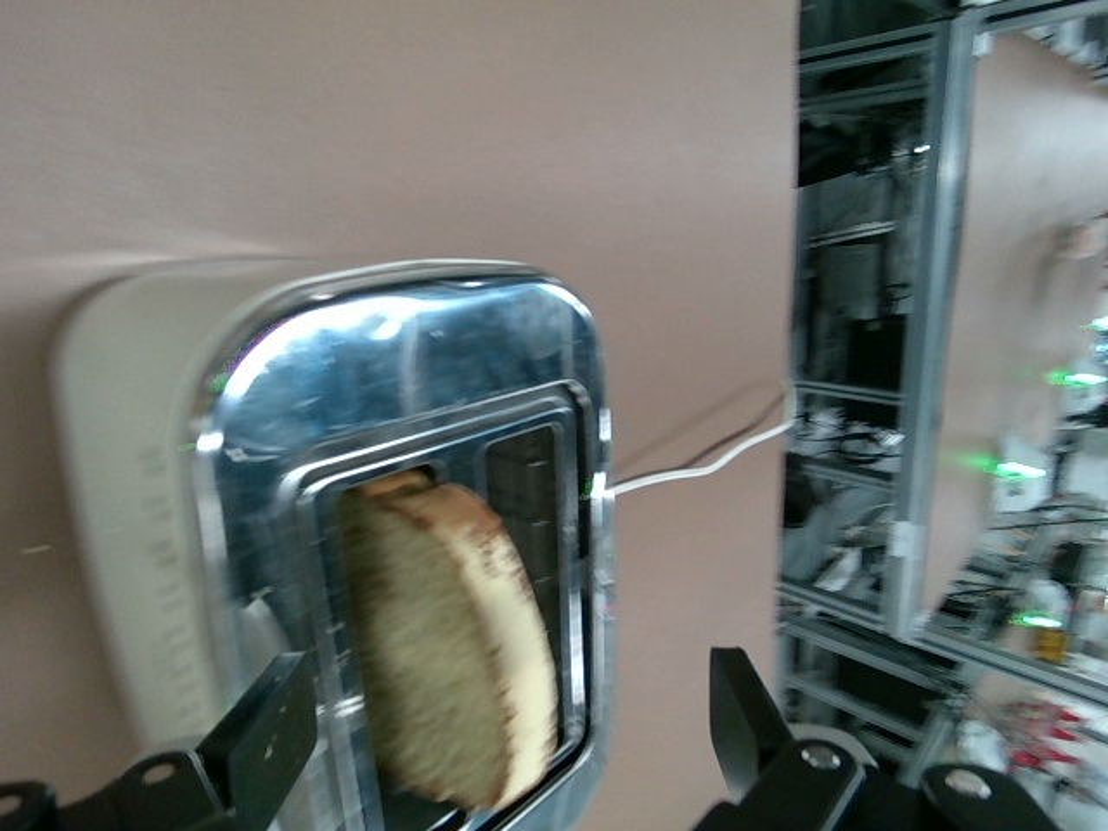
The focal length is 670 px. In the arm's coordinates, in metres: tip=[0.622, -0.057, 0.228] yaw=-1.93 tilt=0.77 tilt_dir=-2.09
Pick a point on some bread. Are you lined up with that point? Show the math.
Bread: pixel (452, 648)
Where the gripper would land, going straight down: (441, 617)
Gap right in the image: about 0.003 m
Gap up in the image: about -0.010 m
Image right, in the arm's axes = (cos(yaw), sin(yaw)) = (cos(-1.93), sin(-1.93)) = (-0.352, -0.936)
Image up, in the arm's axes = (-sin(yaw), cos(yaw)) = (0.936, -0.352)
Move = gap right * image right + gap up * image up = 0.003 * (-0.352, -0.936) + (-0.010) * (0.936, -0.352) = (-0.010, 0.001) m
New position = tip + move = (0.622, -0.057) + (-0.010, 0.001) = (0.612, -0.056) m
Length of the move = sqrt((-0.010)^2 + 0.001^2) = 0.010 m
Lined up (within 0.02 m)? 0.010 < 0.02, so yes
